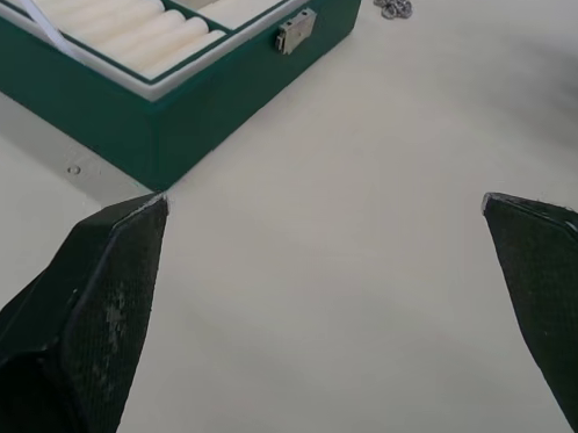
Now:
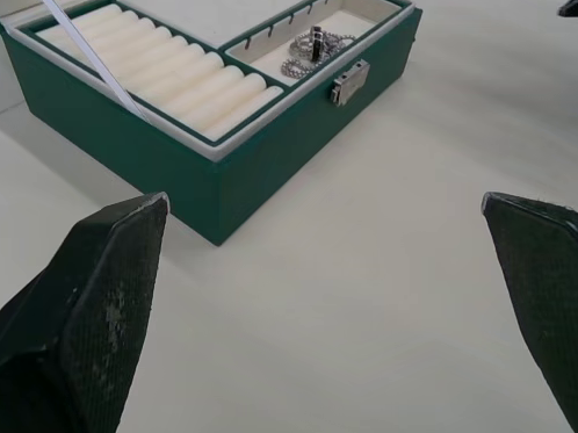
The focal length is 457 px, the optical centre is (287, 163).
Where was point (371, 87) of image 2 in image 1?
[320, 40]
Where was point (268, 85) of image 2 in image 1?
[211, 29]
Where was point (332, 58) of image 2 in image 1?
[277, 5]
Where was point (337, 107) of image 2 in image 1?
[283, 55]
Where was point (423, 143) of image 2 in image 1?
[371, 96]
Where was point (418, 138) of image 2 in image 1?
[366, 92]
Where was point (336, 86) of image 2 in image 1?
[281, 33]
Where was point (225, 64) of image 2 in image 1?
[166, 8]
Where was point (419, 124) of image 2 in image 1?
[368, 79]
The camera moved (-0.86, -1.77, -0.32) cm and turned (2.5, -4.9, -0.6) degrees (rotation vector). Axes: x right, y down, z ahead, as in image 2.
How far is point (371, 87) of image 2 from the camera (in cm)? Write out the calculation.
Same point in image 1: (320, 40)
Lens distortion: small
With the camera's turn undone = (320, 40) rotated by (-2.5, 4.9, 0.6) degrees = (360, 61)
Parallax in y = 61 - 87 = -26 px
Pixels from centre = 61 - 163 = -102 px
Depth = (focal length * move down - pixels from centre * move ahead) / parallax = (457 * (-1.77) - (-102) * (-0.32)) / (-26) = (-808.89 - 32.64) / (-26) = -841.53 / (-26) = 32.4 cm
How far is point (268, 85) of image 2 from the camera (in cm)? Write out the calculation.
Same point in image 1: (211, 29)
Lens distortion: small
With the camera's turn undone = (211, 29) rotated by (-2.5, 4.9, 0.6) degrees = (253, 51)
Parallax in y = 51 - 85 = -34 px
Pixels from centre = 51 - 163 = -112 px
Depth = (focal length * move down - pixels from centre * move ahead) / parallax = (457 * (-1.77) - (-112) * (-0.32)) / (-34) = (-808.89 - 35.84) / (-34) = -844.73 / (-34) = 24.8 cm
